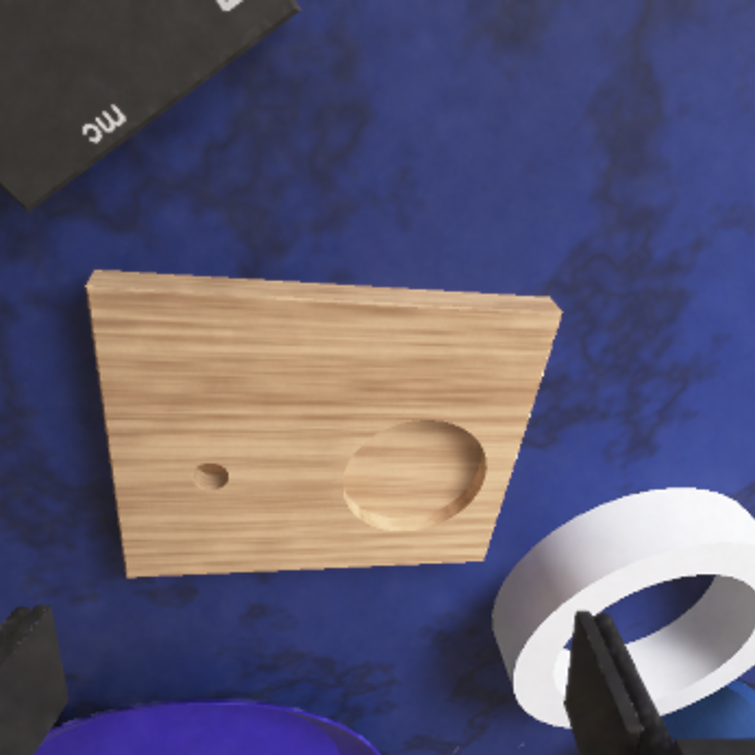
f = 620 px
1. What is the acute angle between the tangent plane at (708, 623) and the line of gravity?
0 degrees
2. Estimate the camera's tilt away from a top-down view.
34 degrees
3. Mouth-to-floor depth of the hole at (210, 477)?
0.6 cm
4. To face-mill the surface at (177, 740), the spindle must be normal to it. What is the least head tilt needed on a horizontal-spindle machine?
90 degrees
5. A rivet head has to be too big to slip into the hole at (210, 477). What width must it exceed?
0.9 cm
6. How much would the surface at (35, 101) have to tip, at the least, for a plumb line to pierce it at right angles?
0 degrees
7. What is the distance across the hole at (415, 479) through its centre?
4.1 cm
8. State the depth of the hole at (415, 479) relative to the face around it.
0.5 cm
